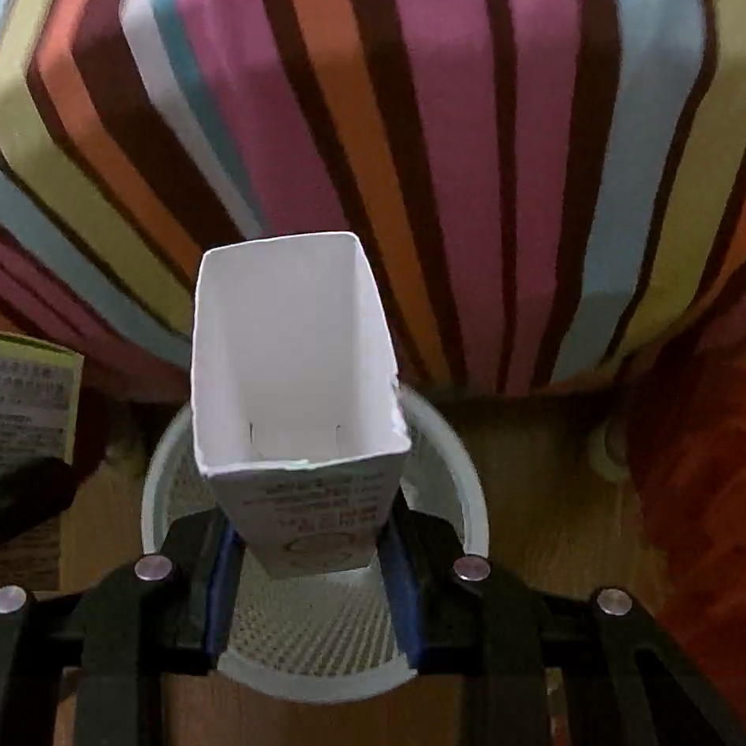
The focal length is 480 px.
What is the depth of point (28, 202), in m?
0.174
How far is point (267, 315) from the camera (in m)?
0.087
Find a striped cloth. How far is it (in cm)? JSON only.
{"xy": [606, 100], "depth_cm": 11.2}
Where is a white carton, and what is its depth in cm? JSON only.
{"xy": [274, 367], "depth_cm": 8.7}
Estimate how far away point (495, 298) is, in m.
0.215
